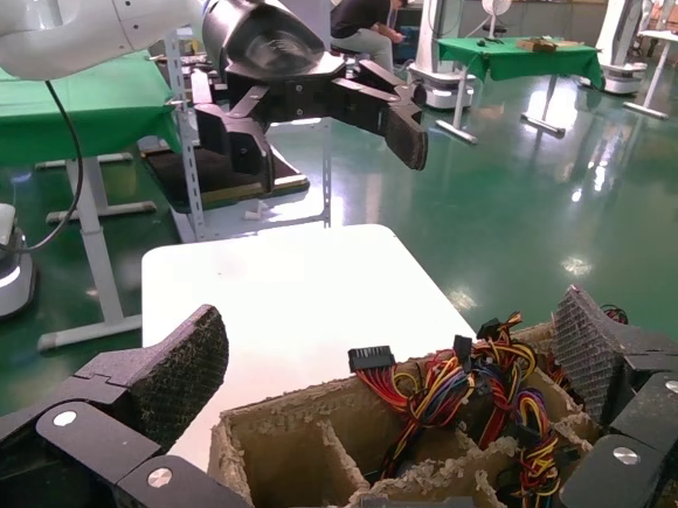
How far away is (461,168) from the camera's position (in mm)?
3364

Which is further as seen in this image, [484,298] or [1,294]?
[484,298]

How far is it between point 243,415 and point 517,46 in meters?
3.713

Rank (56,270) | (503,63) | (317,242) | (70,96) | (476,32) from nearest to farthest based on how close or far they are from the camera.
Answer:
1. (317,242)
2. (70,96)
3. (56,270)
4. (503,63)
5. (476,32)

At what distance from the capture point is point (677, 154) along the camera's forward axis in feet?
12.514

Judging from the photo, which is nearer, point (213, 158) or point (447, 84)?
point (213, 158)

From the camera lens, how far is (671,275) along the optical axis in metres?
2.393

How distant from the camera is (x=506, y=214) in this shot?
2.840 m

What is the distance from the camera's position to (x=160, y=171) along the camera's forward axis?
1992 mm

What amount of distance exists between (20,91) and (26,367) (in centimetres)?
86.5

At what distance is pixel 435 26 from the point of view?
410.0 cm

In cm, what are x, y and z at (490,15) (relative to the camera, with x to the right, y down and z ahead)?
(179.7, -282.3, 603.6)

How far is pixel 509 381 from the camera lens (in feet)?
1.546

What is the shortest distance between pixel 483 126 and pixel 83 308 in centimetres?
333.1

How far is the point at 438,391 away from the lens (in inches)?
16.66

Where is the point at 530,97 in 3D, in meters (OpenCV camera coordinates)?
(1.881, -1.538, 4.982)

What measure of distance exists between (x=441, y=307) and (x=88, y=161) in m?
1.962

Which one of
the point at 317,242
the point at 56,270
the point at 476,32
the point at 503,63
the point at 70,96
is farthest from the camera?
the point at 476,32

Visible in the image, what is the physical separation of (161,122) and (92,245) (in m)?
0.464

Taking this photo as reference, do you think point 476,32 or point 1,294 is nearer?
point 1,294

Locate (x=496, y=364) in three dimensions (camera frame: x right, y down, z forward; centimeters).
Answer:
(14.8, 10.5, 47.3)

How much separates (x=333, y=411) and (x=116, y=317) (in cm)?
150.3

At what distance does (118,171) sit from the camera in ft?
9.859
